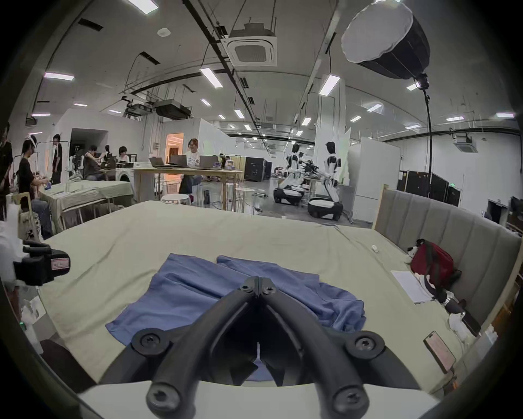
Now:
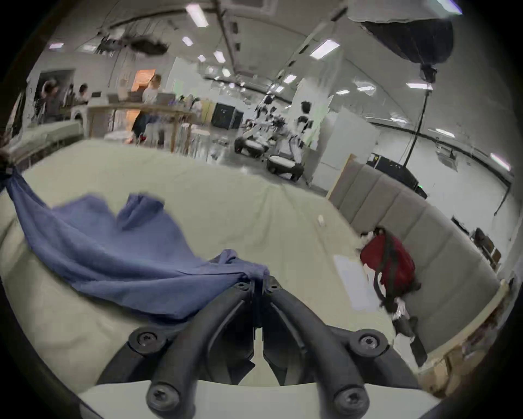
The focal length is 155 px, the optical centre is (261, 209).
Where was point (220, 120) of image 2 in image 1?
[253, 173]
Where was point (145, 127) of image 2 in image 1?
[192, 189]
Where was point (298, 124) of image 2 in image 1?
[329, 165]
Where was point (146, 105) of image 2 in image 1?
[193, 168]
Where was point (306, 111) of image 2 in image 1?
[332, 151]
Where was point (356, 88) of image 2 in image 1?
[366, 111]
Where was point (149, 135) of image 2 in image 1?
[196, 196]
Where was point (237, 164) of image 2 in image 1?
[280, 214]
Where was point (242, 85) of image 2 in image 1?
[264, 136]
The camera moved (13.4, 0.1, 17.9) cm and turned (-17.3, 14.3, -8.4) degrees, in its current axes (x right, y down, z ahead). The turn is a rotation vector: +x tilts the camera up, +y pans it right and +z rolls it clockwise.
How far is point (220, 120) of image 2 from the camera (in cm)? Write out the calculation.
Same point in image 1: (253, 173)
Lens distortion: too large to triangulate
Depth ≈ 674.8 cm
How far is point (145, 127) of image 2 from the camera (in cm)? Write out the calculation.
Same point in image 1: (192, 189)
Lens distortion: too large to triangulate
Depth ≈ 176.9 cm
